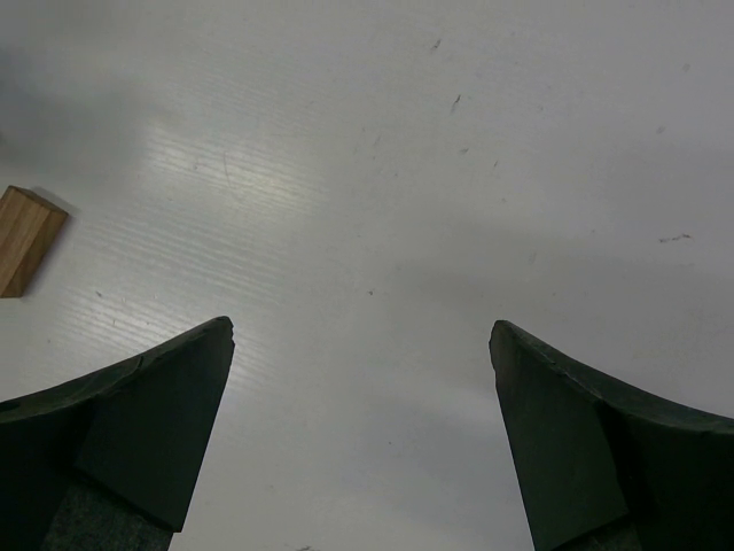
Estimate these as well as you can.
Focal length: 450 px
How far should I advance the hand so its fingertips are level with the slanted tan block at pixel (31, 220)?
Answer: 10.4 centimetres forward.
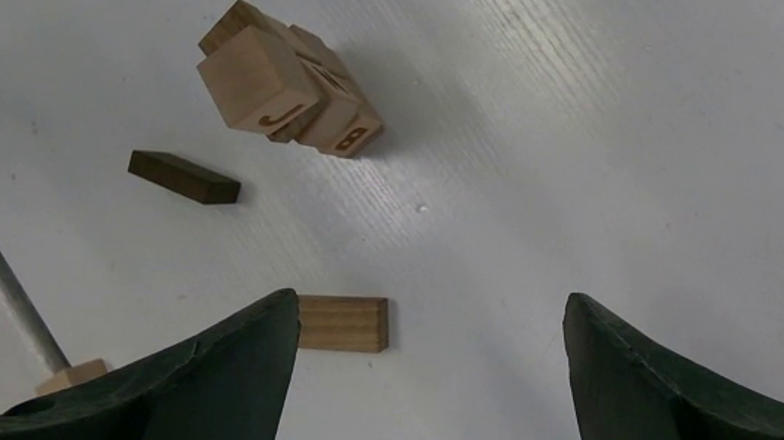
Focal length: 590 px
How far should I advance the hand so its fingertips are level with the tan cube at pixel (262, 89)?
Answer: 10.4 centimetres forward.
